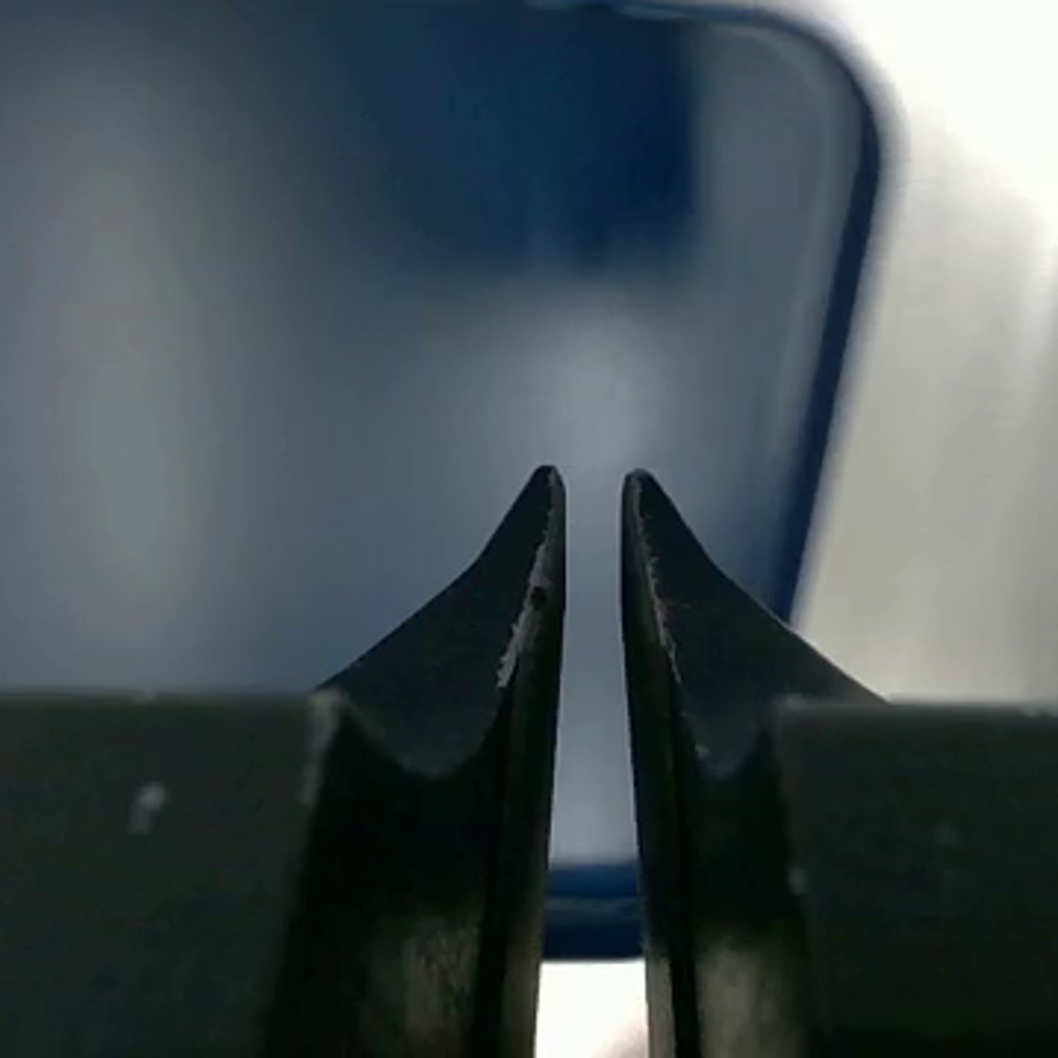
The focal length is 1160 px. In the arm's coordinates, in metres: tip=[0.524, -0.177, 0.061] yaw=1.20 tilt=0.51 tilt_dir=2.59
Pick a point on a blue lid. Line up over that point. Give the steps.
Blue lid: at (145, 307)
Where the gripper would land: (566, 374)
Offset right in the picture ≈ -0.064 m
Offset up in the picture ≈ 0.014 m
Picture right, in the arm's axes = (cos(yaw), sin(yaw)) = (cos(1.20), sin(1.20)) = (0.362, 0.932)
Picture up, in the arm's axes = (-sin(yaw), cos(yaw)) = (-0.932, 0.362)
Move = offset right × picture right + offset up × picture up = -0.064 × (0.362, 0.932) + 0.014 × (-0.932, 0.362) = (-0.036, -0.055) m
Goal = tip + move = (0.524, -0.177) + (-0.036, -0.055) = (0.488, -0.232) m
Distance to move = √((-0.036)² + (-0.055)²) = 0.066 m
Lined up already (within 0.02 m)? 0.066 ≥ 0.02, so no
